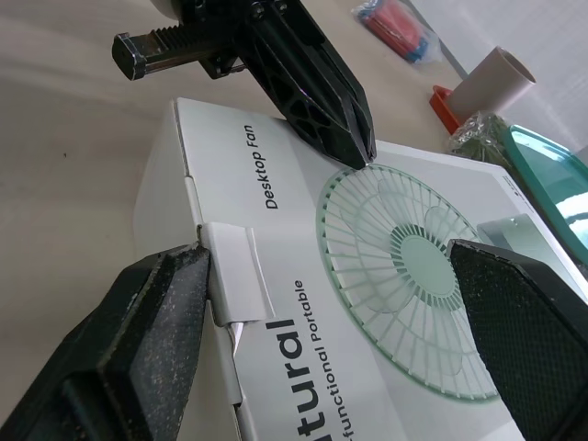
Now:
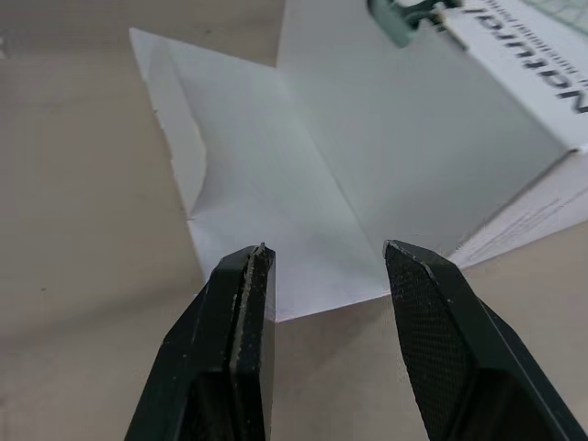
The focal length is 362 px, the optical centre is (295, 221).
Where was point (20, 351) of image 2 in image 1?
out of view
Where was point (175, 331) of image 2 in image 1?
on the gripper
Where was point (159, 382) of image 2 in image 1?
on the gripper
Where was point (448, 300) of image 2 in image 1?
on the gripper
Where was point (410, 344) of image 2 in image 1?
on the gripper
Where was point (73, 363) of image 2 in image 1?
out of view
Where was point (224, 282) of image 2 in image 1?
on the gripper
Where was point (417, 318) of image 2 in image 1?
on the gripper
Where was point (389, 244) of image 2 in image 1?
on the gripper
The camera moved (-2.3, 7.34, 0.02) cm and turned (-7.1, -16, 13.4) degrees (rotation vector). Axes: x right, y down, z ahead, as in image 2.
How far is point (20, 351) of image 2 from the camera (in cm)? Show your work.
Match in image 1: out of view, so can't triangulate
Estimated depth ≈ 11.9 cm
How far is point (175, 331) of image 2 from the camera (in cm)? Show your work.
Match in image 1: it moves with the camera, so can't triangulate
Estimated depth ≈ 6.4 cm
